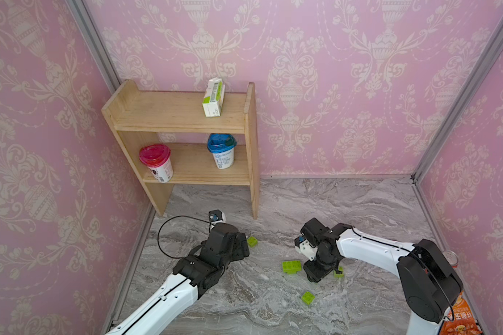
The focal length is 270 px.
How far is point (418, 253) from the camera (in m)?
0.53
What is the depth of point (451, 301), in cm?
50.3
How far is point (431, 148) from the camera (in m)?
1.12
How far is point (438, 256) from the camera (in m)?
0.51
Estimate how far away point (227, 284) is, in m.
0.91
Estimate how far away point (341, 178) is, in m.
1.23
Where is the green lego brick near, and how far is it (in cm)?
(308, 297), 86.8 cm
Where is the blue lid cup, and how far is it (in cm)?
(222, 150), 88.1 cm
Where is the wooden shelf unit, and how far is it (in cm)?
(167, 148), 87.5 cm
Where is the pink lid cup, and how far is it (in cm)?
(163, 172), 87.0 cm
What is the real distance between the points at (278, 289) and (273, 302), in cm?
4.9
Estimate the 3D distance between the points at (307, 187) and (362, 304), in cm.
53.3
